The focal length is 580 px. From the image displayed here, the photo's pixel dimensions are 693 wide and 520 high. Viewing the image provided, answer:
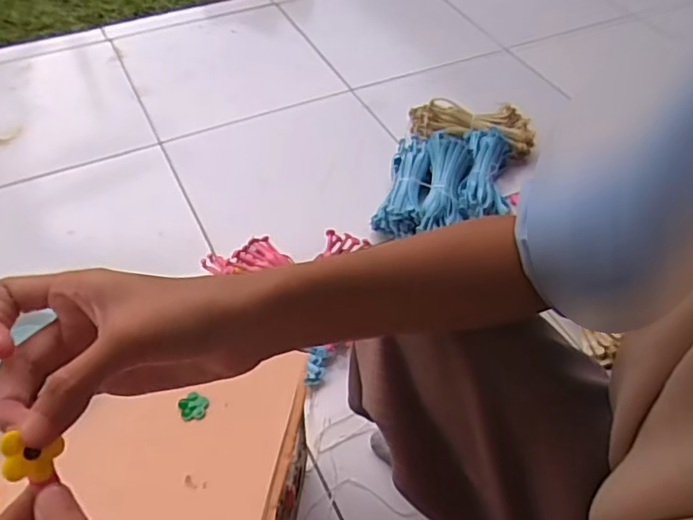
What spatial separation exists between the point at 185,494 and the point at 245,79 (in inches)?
39.67

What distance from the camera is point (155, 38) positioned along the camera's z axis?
1.201 metres

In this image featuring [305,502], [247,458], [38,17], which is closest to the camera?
[247,458]

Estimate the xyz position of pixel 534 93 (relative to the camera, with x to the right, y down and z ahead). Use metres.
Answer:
(0.414, -0.366, 1.277)

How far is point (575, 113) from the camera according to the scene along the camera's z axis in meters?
1.335

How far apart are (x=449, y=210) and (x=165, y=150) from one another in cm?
52.8

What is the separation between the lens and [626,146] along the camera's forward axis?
1.401m

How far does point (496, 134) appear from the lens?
951mm

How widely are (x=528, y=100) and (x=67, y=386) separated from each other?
1239mm

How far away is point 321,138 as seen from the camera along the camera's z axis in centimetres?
114.1

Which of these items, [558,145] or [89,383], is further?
[558,145]

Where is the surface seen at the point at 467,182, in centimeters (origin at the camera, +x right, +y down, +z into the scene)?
(19.0, -12.2, 91.3)

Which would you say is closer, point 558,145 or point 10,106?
point 10,106

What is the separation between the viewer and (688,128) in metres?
1.391

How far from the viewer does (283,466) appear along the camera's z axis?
1.449 feet

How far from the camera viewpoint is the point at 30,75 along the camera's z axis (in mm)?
1159

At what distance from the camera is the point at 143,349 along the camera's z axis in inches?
9.32

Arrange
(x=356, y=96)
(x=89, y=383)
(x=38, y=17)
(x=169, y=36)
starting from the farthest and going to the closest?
(x=38, y=17)
(x=169, y=36)
(x=356, y=96)
(x=89, y=383)

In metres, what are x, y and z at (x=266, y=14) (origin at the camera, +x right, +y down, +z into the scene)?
(-0.180, -0.552, 1.309)

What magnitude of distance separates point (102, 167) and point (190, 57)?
0.335m

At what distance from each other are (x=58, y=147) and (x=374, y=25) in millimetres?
763

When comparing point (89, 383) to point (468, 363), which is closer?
point (89, 383)

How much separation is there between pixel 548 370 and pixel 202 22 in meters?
1.141
